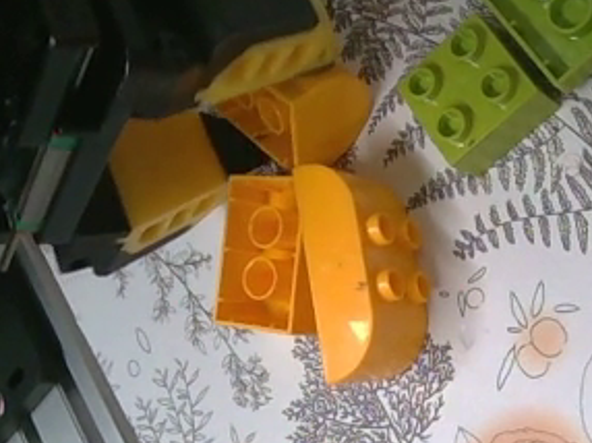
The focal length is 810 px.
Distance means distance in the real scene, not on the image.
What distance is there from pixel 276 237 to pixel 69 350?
5.05 inches

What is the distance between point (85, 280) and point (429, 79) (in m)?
0.17

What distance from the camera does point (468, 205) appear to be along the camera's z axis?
0.24 meters

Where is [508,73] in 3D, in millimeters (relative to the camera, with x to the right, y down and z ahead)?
(56, -39, 210)

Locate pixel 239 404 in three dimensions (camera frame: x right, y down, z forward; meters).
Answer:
(-0.019, 0.063, 0.279)

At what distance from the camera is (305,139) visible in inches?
9.61

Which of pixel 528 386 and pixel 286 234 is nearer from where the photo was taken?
pixel 528 386

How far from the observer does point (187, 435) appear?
11.50 inches

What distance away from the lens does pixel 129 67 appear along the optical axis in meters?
0.17

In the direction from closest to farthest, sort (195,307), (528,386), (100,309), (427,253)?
(528,386) → (427,253) → (195,307) → (100,309)

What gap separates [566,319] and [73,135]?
0.442ft

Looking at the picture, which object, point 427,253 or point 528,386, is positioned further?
point 427,253

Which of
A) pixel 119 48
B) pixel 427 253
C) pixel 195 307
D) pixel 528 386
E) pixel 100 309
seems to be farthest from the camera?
pixel 100 309

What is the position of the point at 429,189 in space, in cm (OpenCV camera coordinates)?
(4.1, -1.0, 24.5)

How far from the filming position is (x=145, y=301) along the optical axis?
31.2cm

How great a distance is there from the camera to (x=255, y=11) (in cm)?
19.3

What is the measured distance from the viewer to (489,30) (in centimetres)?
21.9

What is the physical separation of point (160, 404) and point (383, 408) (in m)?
0.10

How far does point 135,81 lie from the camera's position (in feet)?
0.58

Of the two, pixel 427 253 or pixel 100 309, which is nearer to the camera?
pixel 427 253

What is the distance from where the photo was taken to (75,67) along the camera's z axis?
0.17m

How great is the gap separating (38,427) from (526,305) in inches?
8.50
